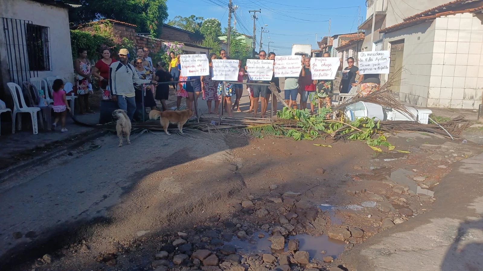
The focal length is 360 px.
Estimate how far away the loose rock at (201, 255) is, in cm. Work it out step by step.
Edges: (192, 254), (210, 254)
Physical size ≈ 16.7 cm
Size in pixels = 210 - 192 = 18 px
Depth = focal length × physical size / size in pixels = 360 × 16.7 / 18 = 334.0 cm
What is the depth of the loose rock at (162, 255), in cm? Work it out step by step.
Edges: (155, 255), (168, 254)
Physical size ≈ 12.2 cm
Size in pixels = √((168 - 155)² + (255 - 254)²) = 13 px
Depth = focal length × physical size / size in pixels = 360 × 12.2 / 13 = 337.8 cm
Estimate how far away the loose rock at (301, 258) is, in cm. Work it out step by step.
Edges: (293, 257), (309, 257)
Physical size ≈ 14.2 cm
Size in pixels = 309 - 293 = 16 px
Depth = focal length × physical size / size in pixels = 360 × 14.2 / 16 = 319.5 cm
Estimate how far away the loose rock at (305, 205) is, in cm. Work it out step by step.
Edges: (295, 203), (313, 206)
Physical size ≈ 21.7 cm
Size in pixels = √((313 - 295)² + (206 - 203)²) = 18 px
Depth = focal length × physical size / size in pixels = 360 × 21.7 / 18 = 434.0 cm
